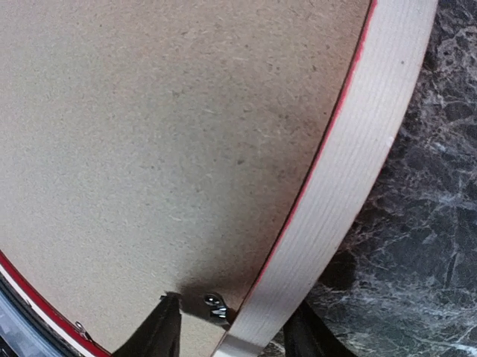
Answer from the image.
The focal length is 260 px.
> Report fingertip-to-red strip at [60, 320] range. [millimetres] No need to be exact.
158
